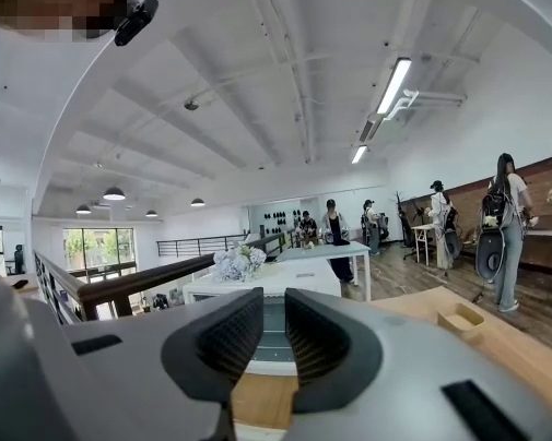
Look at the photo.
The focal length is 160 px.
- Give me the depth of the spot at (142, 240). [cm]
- 628.1 cm
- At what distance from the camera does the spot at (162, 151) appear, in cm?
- 426.9 cm
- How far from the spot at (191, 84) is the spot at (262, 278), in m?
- 3.385 m
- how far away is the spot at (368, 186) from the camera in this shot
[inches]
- 207.4 in
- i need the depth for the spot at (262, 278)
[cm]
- 45.9 cm
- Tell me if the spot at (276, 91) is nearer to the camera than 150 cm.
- no
